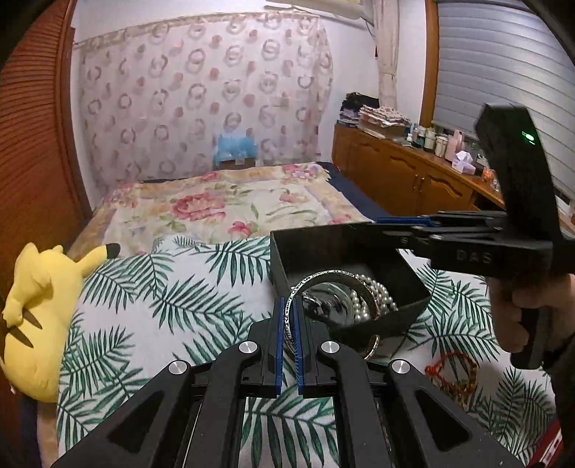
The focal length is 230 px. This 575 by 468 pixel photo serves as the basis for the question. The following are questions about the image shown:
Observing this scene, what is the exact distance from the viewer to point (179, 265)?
0.269 metres

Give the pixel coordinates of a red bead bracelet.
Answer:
(454, 372)

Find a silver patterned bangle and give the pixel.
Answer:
(318, 279)

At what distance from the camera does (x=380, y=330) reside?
174mm

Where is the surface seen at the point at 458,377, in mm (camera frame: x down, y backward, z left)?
(145, -148, -180)

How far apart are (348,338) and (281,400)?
7.6cm

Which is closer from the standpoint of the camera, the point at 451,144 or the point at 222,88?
the point at 451,144

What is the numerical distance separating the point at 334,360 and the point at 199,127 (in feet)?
6.632

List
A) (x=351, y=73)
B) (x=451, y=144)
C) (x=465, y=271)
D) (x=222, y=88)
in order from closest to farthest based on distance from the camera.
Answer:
(x=465, y=271)
(x=451, y=144)
(x=222, y=88)
(x=351, y=73)

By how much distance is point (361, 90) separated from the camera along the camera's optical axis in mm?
1863

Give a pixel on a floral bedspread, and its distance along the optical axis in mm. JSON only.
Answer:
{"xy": [230, 202], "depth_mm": 1031}

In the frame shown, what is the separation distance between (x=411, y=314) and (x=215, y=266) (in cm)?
22.8

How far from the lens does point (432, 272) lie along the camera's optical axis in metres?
0.277

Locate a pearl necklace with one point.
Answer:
(377, 296)

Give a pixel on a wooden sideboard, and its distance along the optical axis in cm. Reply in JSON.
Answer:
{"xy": [407, 173], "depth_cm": 135.6}

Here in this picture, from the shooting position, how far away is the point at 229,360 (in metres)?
0.067

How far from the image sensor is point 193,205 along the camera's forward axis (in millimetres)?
1005

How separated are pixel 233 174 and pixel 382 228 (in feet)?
4.093

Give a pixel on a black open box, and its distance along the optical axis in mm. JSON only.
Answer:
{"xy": [348, 250], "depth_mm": 275}

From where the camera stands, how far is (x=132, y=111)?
1.346 m

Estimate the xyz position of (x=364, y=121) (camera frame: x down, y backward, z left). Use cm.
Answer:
(-94.7, -164.5, -63.8)

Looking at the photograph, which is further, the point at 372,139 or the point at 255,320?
the point at 372,139

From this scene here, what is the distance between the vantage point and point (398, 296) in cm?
21.9
